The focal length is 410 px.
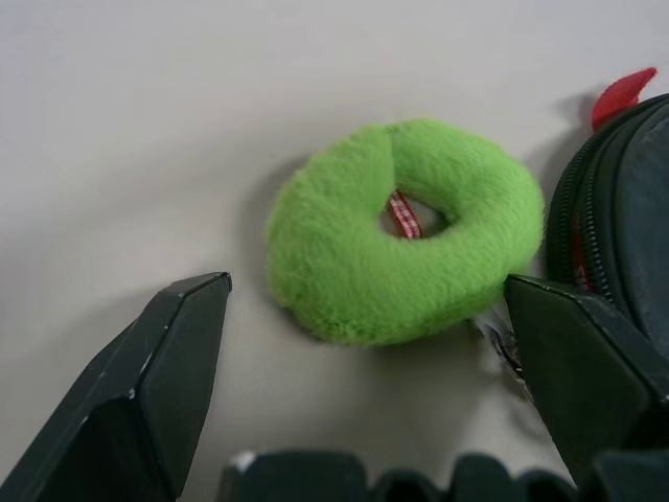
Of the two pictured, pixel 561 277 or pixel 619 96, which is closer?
pixel 561 277

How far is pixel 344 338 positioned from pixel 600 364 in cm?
4.7

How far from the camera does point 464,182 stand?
0.10m

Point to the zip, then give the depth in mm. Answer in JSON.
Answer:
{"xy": [582, 209], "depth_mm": 106}

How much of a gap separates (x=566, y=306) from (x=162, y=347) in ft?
0.23

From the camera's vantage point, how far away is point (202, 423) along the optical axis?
0.257ft

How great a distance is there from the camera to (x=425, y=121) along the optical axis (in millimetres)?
110

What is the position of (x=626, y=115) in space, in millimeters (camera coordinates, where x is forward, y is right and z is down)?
(125, 90, -44)

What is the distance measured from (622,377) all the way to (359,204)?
0.192ft

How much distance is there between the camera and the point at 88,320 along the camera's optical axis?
9.3 centimetres

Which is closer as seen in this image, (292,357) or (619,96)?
(292,357)

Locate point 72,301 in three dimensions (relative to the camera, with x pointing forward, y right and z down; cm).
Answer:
(9.4, -5.9, 1.0)

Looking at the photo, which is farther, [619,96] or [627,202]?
[619,96]

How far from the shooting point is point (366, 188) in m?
0.10

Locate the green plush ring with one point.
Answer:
(404,225)

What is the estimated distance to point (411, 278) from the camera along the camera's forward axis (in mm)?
89

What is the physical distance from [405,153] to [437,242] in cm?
2.6

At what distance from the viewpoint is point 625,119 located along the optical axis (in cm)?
12.3

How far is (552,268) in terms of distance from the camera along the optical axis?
0.365ft
